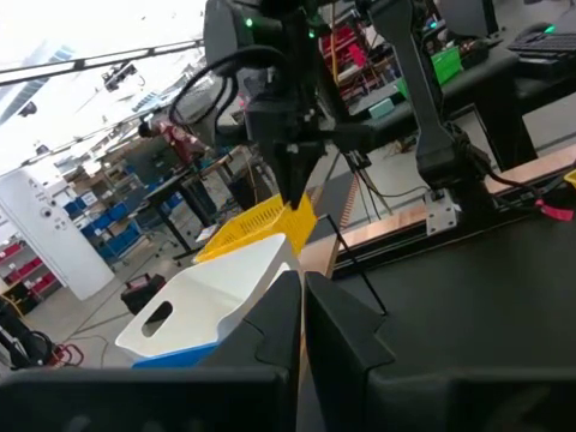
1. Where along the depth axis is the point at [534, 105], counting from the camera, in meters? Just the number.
0.902
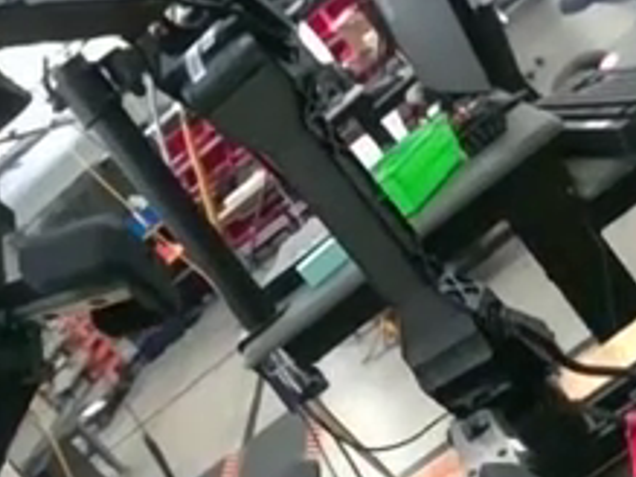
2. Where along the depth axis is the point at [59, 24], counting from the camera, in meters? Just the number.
0.508
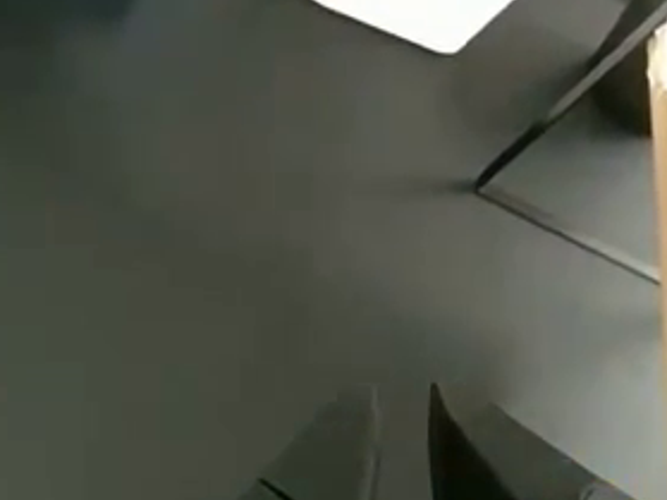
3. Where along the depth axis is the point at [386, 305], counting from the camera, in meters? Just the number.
0.393
